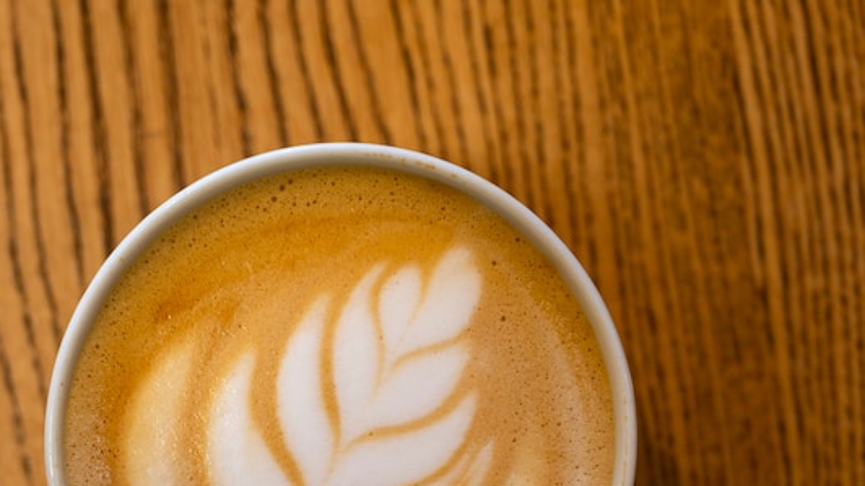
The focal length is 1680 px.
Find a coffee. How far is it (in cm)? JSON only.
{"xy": [339, 438], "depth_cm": 27.8}
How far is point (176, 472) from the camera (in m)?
0.279
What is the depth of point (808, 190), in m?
0.308
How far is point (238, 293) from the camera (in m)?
0.279
